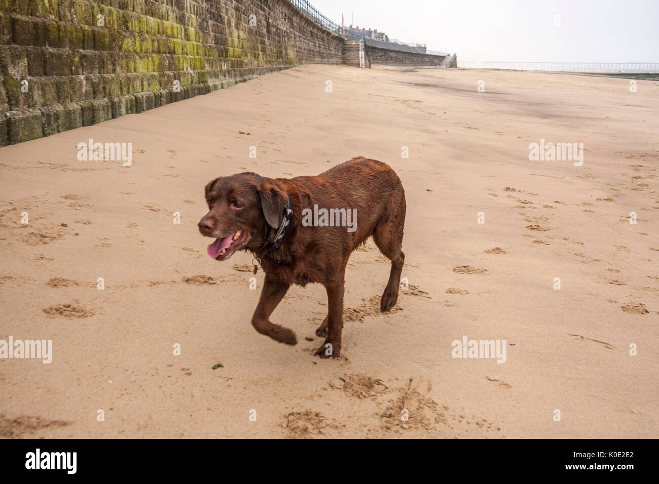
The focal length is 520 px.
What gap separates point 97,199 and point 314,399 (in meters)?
3.26

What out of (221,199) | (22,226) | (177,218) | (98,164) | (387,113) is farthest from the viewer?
(387,113)

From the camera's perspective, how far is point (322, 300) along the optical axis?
387cm

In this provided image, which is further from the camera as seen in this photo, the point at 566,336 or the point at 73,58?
the point at 73,58

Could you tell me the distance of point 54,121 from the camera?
623 centimetres

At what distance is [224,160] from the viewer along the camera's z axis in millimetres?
6785

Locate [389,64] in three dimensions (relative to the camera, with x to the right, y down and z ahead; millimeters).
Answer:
(7114, -21101, 61344)

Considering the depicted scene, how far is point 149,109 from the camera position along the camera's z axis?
8.88 metres

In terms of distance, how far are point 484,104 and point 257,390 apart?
16869 mm

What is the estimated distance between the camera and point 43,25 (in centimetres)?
591

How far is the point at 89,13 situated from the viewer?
6.93 m

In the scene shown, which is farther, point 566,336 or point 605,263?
point 605,263

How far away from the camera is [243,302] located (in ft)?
11.7

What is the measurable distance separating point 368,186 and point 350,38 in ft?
177

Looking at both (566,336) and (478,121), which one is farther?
(478,121)

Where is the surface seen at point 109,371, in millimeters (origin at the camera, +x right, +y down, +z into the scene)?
(-1110, 654, 2617)

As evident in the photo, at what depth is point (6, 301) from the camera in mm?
3045

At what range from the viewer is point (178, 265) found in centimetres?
395

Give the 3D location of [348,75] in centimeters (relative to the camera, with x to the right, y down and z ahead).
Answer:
(99, -865, 2691)

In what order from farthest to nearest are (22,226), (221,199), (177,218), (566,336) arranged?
(177,218) > (22,226) > (566,336) > (221,199)

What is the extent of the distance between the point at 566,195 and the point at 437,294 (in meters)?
3.95

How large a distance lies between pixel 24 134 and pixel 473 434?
18.5ft
